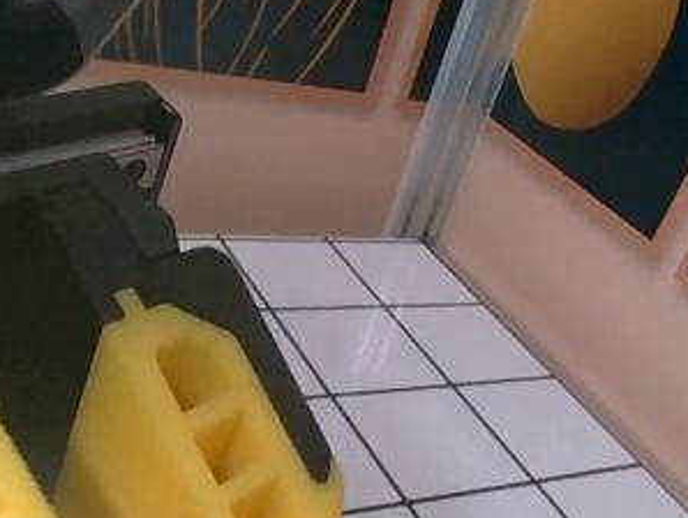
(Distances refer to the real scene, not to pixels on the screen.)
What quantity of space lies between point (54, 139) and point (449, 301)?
2.038ft

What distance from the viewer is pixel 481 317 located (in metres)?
0.74

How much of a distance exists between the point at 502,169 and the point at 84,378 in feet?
2.37

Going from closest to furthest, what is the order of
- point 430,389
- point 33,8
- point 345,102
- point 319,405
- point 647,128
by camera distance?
point 33,8 < point 319,405 < point 430,389 < point 647,128 < point 345,102

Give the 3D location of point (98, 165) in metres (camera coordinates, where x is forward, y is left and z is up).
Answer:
(0.143, 0.038, 0.014)

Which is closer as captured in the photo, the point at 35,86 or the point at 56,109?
the point at 35,86

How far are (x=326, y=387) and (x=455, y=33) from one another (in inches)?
14.44

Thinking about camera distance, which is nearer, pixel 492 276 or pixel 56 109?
pixel 56 109

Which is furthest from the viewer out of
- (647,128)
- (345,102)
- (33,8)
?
(345,102)

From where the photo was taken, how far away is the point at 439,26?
2.657 ft

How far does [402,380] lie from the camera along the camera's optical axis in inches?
24.76

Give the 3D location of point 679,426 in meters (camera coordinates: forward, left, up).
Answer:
(0.650, -0.242, -0.120)

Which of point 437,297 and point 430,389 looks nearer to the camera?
point 430,389

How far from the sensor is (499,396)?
0.65 metres

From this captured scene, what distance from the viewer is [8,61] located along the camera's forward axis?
0.11 meters

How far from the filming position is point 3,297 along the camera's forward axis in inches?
5.31

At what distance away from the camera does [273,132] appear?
0.78 metres

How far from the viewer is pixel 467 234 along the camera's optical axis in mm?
858

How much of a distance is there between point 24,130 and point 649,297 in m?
0.60

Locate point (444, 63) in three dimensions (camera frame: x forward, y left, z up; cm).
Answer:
(82.7, -8.7, 16.7)

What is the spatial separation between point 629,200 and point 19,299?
62.5cm

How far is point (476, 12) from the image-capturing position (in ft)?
2.62
